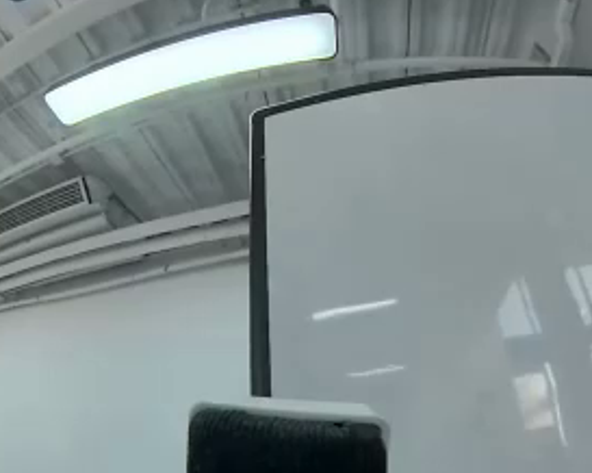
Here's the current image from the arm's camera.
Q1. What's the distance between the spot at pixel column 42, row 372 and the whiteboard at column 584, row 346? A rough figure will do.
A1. 314 centimetres

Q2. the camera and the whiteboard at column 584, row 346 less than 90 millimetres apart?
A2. No

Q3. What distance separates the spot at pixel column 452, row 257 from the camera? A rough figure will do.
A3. 31 centimetres

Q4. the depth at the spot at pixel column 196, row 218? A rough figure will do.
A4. 194 centimetres

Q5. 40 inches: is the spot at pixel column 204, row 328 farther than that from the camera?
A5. Yes

